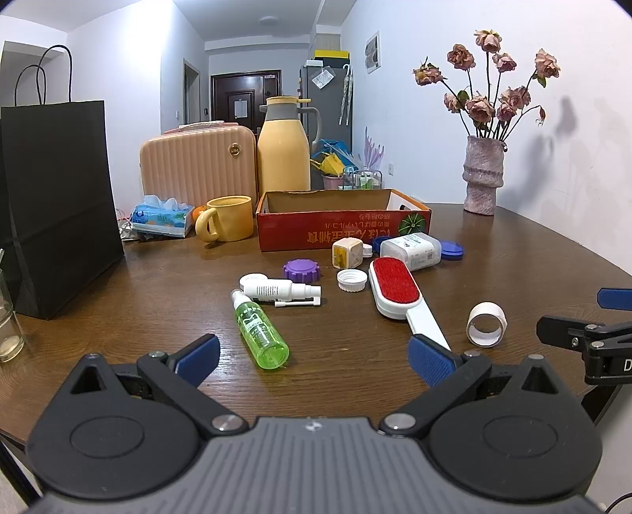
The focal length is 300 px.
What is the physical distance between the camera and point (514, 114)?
0.592 m

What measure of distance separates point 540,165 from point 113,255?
3.919ft

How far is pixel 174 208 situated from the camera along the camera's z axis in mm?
607

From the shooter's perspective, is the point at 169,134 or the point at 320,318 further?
the point at 169,134

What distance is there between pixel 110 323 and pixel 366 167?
104.95 inches

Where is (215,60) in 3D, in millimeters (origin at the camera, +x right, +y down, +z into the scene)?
(-1627, -3332, 3797)

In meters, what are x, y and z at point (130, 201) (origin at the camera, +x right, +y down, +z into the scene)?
(-1.913, -0.646, 2.582)

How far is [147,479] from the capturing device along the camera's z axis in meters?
0.036

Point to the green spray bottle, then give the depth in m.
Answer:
(260, 330), 0.268 m

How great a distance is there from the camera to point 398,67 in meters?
1.675

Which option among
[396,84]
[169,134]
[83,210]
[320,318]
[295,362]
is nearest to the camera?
[295,362]

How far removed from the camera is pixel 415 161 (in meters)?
1.684

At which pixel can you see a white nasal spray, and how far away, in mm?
(280, 290), 359 mm

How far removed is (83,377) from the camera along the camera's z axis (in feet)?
0.223

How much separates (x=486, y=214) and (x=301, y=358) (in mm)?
790

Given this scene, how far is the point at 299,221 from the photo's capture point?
50.8 cm

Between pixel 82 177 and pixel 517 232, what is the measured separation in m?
0.987

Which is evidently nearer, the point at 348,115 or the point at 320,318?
the point at 320,318

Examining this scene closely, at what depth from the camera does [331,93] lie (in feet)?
9.399
